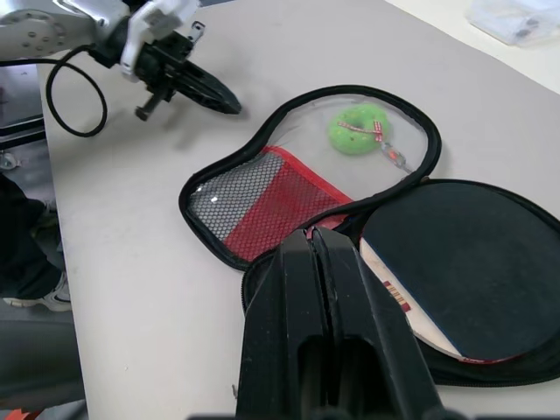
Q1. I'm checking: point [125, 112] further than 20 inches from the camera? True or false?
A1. false

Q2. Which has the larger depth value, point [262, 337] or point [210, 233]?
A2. point [210, 233]

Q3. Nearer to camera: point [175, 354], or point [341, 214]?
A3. point [175, 354]

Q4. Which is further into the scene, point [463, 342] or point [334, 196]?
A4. point [334, 196]

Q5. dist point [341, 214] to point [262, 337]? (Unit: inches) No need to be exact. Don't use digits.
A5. ten inches

